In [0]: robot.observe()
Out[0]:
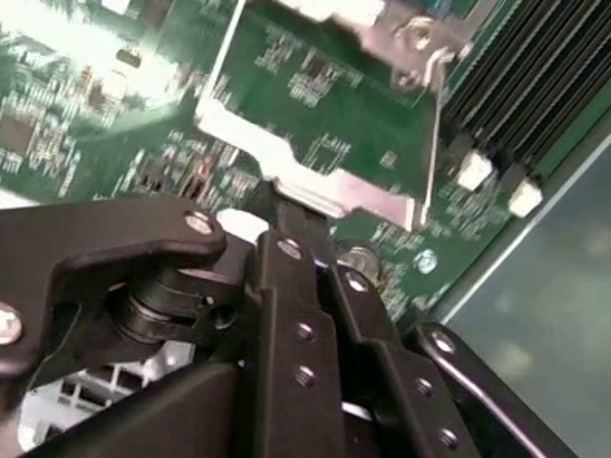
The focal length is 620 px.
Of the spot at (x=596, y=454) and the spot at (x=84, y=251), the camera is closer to the spot at (x=84, y=251).
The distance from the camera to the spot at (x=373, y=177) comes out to 20.8 cm.
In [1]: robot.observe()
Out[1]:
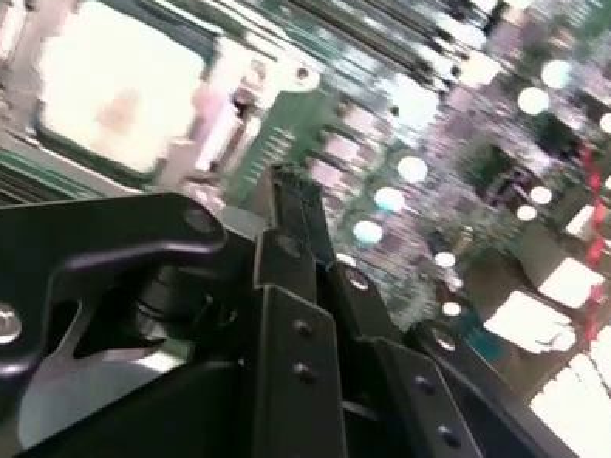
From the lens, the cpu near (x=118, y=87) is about 17.9 cm away.
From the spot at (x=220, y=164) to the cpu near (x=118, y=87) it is 4.0 cm.
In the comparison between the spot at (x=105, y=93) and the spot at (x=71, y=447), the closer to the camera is the spot at (x=71, y=447).
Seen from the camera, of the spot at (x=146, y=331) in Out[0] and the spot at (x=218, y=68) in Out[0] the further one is the spot at (x=218, y=68) in Out[0].
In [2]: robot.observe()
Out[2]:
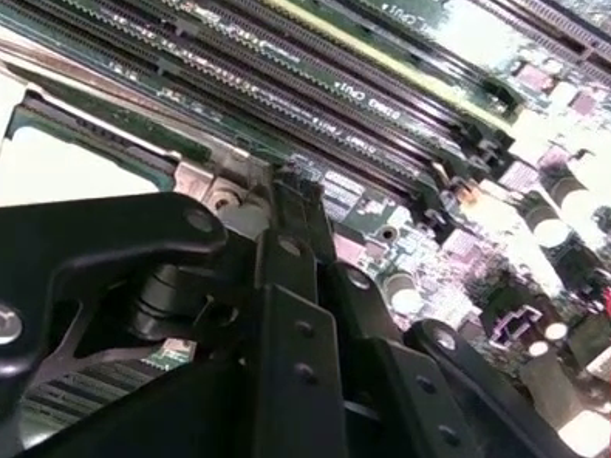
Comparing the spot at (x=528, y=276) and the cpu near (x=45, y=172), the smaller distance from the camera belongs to the cpu near (x=45, y=172).
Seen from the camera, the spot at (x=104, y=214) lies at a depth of 10.2 cm.
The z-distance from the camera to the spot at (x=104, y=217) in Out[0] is 10.2 cm.
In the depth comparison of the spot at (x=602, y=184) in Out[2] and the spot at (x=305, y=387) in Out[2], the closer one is the spot at (x=305, y=387) in Out[2].
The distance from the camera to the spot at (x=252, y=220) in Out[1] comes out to 14.3 cm.
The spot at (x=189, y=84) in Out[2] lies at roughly 14.3 cm from the camera.
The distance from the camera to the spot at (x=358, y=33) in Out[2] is 14.0 cm.
